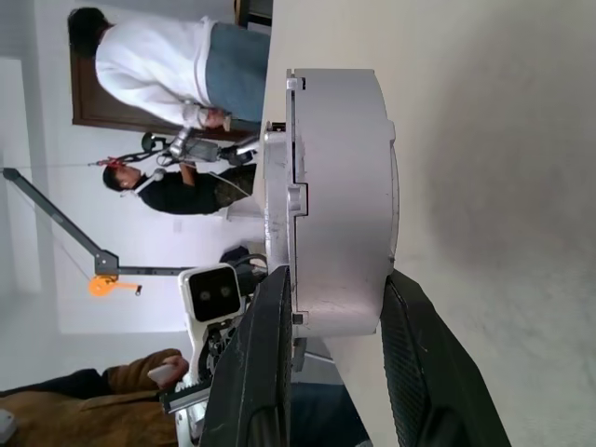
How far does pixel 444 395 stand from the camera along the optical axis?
0.201 ft

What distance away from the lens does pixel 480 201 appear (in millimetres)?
144

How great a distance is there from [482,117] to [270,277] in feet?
0.37

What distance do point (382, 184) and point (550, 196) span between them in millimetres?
71

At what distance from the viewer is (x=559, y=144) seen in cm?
11.2

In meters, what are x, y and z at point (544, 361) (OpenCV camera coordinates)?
(0.082, 0.046, 0.116)

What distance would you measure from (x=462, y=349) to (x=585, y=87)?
0.296 feet

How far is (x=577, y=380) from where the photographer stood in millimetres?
106

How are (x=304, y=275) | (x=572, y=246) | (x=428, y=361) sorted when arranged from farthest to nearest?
1. (x=572, y=246)
2. (x=304, y=275)
3. (x=428, y=361)

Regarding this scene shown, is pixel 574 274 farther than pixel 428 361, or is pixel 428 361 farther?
pixel 574 274

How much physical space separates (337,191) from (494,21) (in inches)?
4.50

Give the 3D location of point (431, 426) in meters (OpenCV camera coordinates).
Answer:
(0.024, 0.035, 0.061)

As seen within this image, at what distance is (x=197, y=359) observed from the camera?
269 mm

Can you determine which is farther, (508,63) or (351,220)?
(508,63)

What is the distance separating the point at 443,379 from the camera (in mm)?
63

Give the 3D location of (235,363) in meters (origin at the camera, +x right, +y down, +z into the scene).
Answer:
(-0.010, 0.026, 0.066)

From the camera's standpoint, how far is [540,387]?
117 mm

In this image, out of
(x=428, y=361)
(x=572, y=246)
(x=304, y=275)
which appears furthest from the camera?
(x=572, y=246)

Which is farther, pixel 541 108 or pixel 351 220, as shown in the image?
pixel 541 108

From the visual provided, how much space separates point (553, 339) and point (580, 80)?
3.12 inches

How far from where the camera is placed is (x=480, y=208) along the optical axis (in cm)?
14.4

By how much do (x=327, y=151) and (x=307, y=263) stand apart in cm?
2.6

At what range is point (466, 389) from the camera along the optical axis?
62 mm
